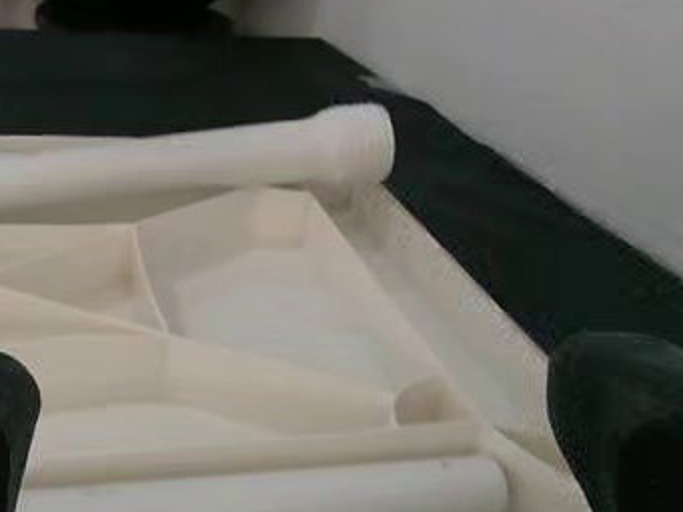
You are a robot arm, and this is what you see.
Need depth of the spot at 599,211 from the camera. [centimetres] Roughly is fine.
53 centimetres.
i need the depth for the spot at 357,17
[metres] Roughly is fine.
0.82 metres.
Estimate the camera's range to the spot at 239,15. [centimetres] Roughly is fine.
100 centimetres.
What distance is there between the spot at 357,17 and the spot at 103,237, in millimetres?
522 millimetres.
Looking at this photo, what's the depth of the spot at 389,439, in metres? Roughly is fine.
0.27 metres.
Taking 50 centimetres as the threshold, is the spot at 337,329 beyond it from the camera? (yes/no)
No.
